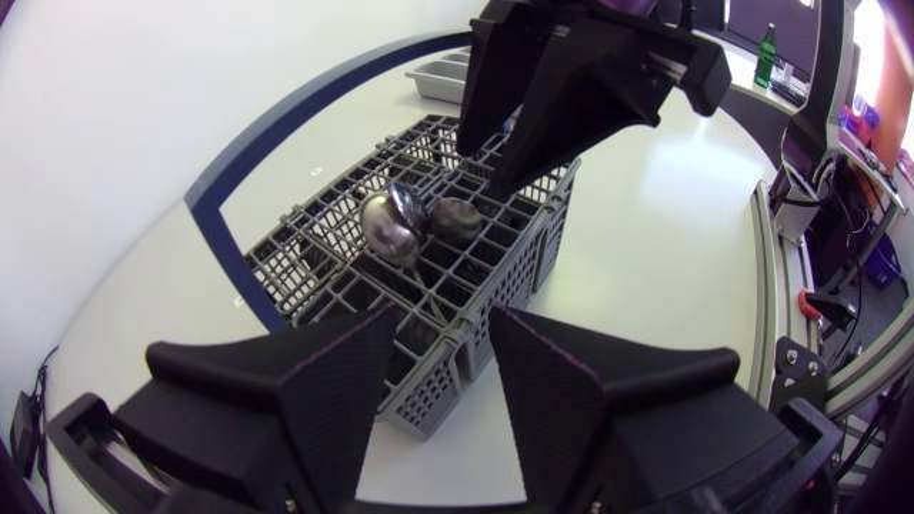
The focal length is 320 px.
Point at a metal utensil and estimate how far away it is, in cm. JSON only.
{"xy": [454, 219], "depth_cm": 17.3}
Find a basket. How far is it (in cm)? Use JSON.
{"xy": [324, 277], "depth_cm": 16.7}
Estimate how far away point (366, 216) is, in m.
0.156
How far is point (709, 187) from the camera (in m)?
0.351
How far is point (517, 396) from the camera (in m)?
0.077
